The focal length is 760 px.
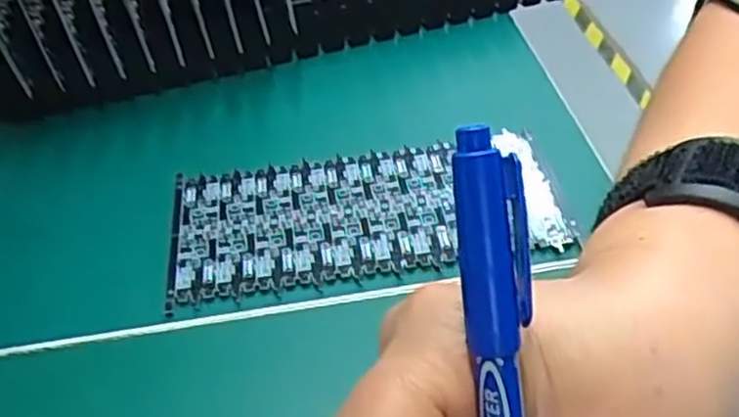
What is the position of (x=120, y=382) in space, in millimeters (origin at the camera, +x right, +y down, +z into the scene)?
(-87, 61, 268)

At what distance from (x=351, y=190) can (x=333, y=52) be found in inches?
4.95

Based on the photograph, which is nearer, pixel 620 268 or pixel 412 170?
pixel 620 268

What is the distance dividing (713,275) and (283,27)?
27.8 cm

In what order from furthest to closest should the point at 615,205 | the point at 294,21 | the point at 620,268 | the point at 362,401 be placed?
1. the point at 294,21
2. the point at 615,205
3. the point at 620,268
4. the point at 362,401

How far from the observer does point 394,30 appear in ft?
1.427

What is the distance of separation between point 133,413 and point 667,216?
18.3 centimetres

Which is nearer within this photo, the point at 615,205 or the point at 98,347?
the point at 615,205

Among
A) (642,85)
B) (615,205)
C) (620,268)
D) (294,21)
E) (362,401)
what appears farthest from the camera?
(642,85)

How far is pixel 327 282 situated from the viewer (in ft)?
0.973

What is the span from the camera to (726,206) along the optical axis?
0.216 meters

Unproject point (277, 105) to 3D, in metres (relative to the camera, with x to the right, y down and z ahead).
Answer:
(-0.049, -0.055, 0.405)

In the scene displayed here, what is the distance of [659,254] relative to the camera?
20.7 cm

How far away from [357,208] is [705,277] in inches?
6.15

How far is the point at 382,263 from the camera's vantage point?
30.0 cm

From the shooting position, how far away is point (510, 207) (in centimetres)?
15.7

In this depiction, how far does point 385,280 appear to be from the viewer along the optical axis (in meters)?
0.295

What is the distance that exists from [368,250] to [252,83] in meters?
0.153

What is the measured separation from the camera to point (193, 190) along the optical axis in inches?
13.39

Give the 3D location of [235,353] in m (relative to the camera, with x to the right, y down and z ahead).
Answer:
(-0.049, 0.053, 0.278)

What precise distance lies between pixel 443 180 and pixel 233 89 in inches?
5.51

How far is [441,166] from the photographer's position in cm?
34.1
